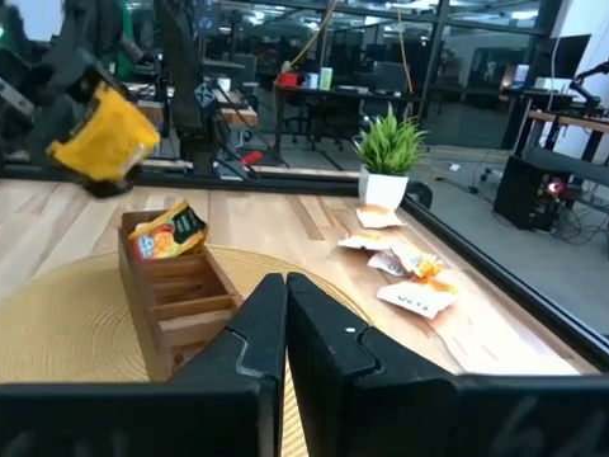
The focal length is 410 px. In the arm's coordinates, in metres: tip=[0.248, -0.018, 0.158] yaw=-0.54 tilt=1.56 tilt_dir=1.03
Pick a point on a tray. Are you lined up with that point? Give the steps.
Tray: at (146, 317)
Going straight down, the gripper lands: below the image
Offset right in the image: about -0.084 m
Offset up in the image: about 0.168 m
Image right, in the arm's axes = (cos(yaw), sin(yaw)) = (cos(-0.54), sin(-0.54)) = (0.858, -0.514)
Image up, in the arm's axes = (-sin(yaw), cos(yaw)) = (0.514, 0.858)
Move = offset right * image right + offset up * image up = -0.084 * (0.858, -0.514) + 0.168 * (0.514, 0.858) = (0.014, 0.187) m
New position = tip + move = (0.248, -0.018) + (0.014, 0.187) = (0.262, 0.169) m
Length of the move = sqrt(0.014^2 + 0.187^2) = 0.188 m
Lined up (within 0.02 m)? 0.188 >= 0.02, so no
